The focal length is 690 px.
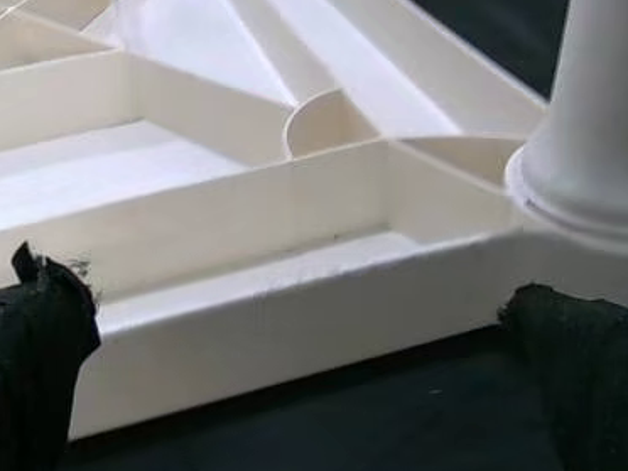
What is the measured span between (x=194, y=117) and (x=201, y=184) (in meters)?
0.08

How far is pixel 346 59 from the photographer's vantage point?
0.29m

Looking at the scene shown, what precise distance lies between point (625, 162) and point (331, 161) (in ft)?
0.23

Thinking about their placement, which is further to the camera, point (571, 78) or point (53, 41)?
point (53, 41)

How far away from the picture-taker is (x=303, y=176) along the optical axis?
0.18 metres

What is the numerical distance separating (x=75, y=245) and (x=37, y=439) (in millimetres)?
101

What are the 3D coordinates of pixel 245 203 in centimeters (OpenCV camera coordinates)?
(-1.8, -0.9, 18.0)

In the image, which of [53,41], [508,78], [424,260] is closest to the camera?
[424,260]

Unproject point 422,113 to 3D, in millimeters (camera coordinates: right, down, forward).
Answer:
(39, -43, 249)

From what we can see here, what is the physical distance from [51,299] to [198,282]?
100 mm

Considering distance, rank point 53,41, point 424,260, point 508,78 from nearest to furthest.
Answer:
point 424,260 < point 508,78 < point 53,41

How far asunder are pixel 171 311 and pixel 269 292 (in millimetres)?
21

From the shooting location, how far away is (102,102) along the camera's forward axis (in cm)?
25.5

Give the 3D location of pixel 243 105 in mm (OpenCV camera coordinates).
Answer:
(-23, -43, 227)

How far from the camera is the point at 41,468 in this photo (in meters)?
0.08

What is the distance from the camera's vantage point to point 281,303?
0.494ft

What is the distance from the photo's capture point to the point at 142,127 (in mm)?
256

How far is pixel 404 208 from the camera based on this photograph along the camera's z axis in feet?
0.63

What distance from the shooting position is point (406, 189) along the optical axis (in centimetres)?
19.0

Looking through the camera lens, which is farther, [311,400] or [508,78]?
[508,78]

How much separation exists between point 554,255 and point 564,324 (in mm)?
77

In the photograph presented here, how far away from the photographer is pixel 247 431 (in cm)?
15.5

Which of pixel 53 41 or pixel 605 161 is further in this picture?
pixel 53 41
